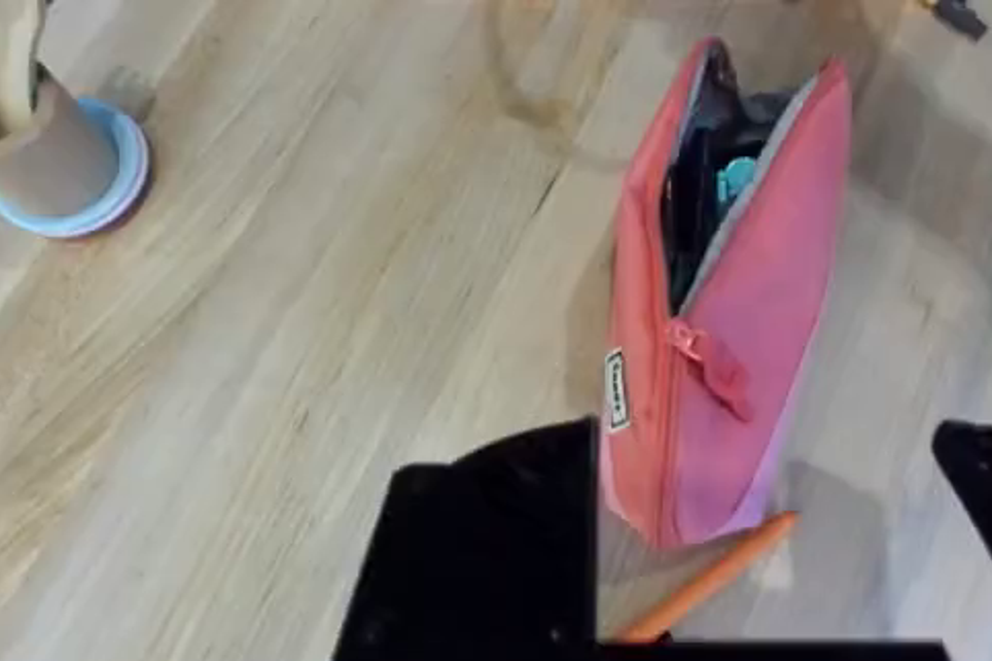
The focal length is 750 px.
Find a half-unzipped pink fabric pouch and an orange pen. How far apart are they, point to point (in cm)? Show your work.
Half-unzipped pink fabric pouch: pixel (739, 309), depth ≈ 31.5 cm
Orange pen: pixel (706, 581), depth ≈ 35.2 cm
Difference in the image plane ≈ 12.4 cm
Depth difference = 35.2 − 31.5 = 3.7 cm
Straight-line distance = √(difference in the image plane² + depth difference²) = √(12.4² + 3.7²) = 12.9 cm
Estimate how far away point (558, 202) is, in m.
0.406
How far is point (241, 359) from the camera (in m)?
0.384
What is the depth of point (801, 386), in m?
0.381
